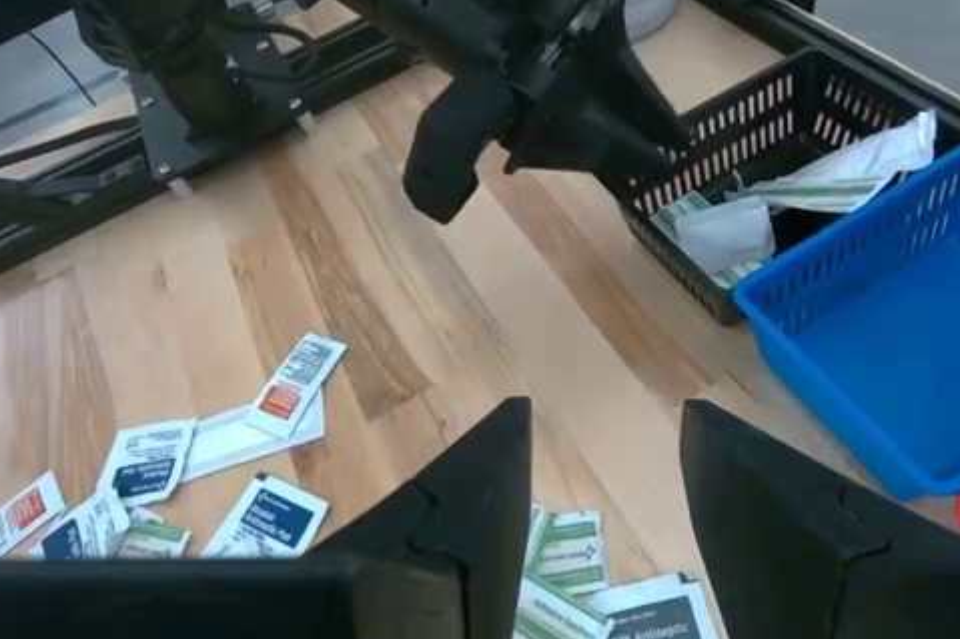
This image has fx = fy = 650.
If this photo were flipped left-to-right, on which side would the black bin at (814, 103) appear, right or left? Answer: Left.
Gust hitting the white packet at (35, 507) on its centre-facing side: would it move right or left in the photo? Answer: Left.
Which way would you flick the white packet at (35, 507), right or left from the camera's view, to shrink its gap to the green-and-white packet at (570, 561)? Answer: Right.
